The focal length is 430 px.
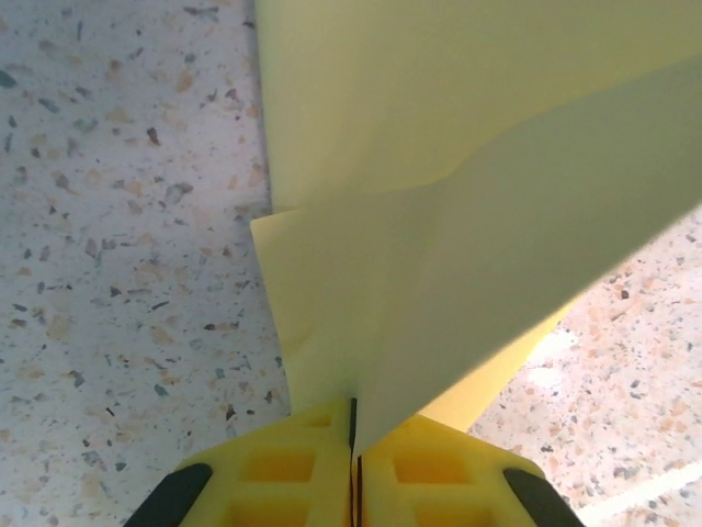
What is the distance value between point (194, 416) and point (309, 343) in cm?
3.0

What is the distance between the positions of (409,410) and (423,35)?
7.5 cm

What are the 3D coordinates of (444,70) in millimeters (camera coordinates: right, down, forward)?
(20, -41, 91)

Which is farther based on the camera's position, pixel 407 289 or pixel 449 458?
pixel 407 289

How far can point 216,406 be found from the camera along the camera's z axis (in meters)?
0.092

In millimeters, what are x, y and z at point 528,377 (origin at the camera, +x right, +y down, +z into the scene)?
(41, 26, 99)

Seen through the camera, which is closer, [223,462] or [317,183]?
[223,462]

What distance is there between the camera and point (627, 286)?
0.323ft

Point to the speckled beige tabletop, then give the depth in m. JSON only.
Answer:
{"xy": [121, 220], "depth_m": 0.086}

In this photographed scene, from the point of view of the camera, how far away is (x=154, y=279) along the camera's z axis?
0.290ft

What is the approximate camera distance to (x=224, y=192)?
88mm

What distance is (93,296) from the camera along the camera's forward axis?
0.088 metres

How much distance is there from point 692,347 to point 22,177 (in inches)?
6.04

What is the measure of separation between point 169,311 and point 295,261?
1.12 inches

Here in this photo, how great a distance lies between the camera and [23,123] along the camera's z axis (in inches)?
3.26

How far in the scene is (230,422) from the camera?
9.3 centimetres

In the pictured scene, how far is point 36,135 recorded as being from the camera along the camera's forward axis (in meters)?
0.083
